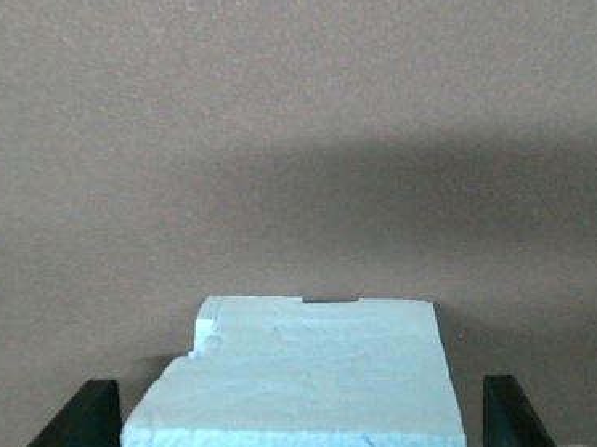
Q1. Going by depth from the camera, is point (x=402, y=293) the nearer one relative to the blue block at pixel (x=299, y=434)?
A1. no

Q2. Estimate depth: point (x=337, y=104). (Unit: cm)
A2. About 14.7 centimeters from the camera.

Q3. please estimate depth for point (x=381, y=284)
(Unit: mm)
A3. Approximately 156 millimeters.

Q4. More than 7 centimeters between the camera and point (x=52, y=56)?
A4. yes

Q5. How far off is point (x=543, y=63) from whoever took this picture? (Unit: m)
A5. It's about 0.140 meters away.

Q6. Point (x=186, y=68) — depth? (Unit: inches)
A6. Approximately 5.9 inches.

